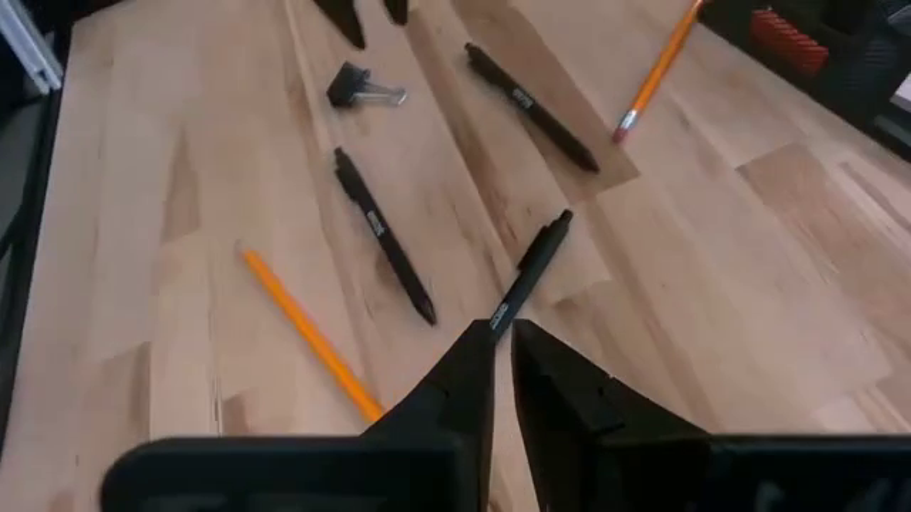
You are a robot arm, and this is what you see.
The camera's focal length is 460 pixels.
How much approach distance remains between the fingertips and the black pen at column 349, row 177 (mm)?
Approximately 198 mm.
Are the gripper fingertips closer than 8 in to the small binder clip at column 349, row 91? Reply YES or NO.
NO
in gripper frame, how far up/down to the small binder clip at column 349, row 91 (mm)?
Shift 51 mm up.
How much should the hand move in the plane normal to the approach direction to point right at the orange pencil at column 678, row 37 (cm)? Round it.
Shift 12 cm to the right and 8 cm up.
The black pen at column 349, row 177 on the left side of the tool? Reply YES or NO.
YES
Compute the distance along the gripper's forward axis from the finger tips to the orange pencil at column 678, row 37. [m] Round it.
That'd be 0.23 m.
